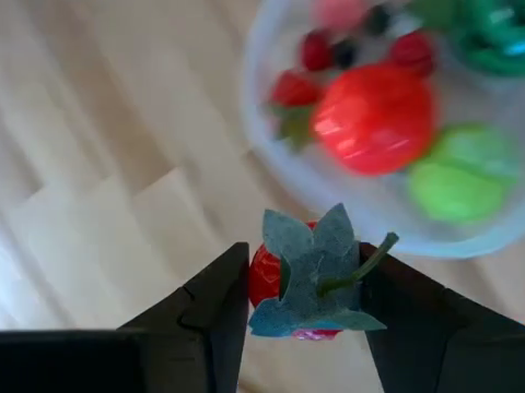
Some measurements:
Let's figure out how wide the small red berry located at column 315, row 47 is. Maybe 0.016 m.
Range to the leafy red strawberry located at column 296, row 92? 0.194 m or so.
